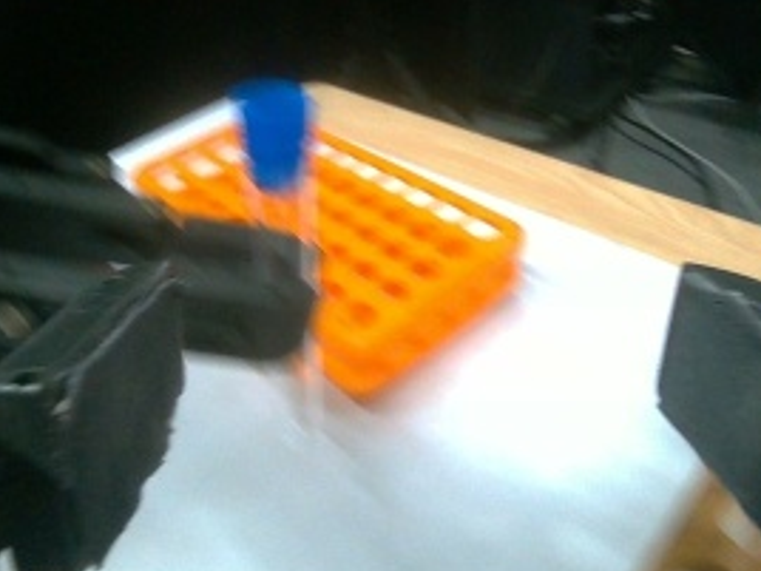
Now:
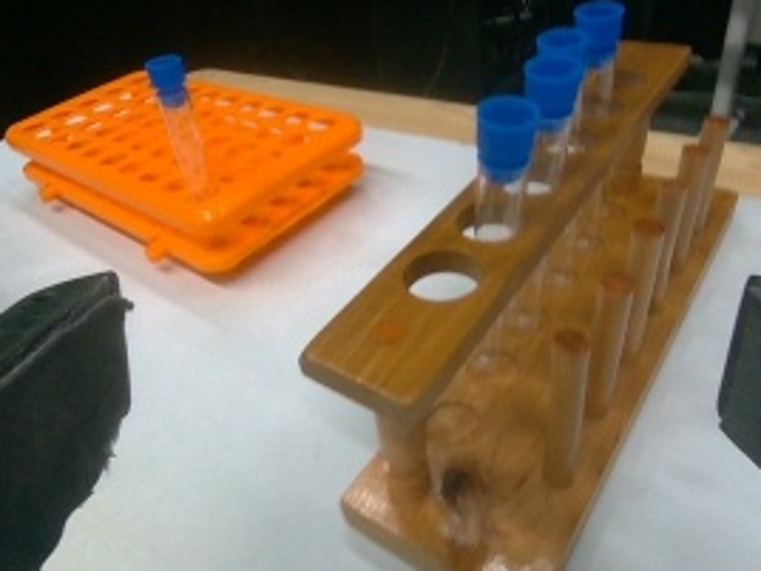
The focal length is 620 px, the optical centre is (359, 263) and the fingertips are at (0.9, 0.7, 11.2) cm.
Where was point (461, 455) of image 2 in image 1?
out of view
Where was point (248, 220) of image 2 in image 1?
[406, 341]
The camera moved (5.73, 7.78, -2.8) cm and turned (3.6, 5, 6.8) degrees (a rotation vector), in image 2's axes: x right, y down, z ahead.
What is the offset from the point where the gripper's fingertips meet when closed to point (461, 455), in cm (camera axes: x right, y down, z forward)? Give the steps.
In image 1: out of view, so can't triangulate
Estimated depth ≈ 20.8 cm
Right of the camera = (x - centre x) · depth / focal length = (461 - 359) · 20.8 / 620 = 3.4 cm
Down from the camera = (y - centre y) · depth / focal length = (455 - 263) · 20.8 / 620 = 6.4 cm
Offset = (right, down, depth) - fingertips = (3.4, 6.4, 20.8) - (0.9, 0.7, 11.2) = (2.5, 5.7, 9.6) cm
Would the fingertips close on that exact spot? no
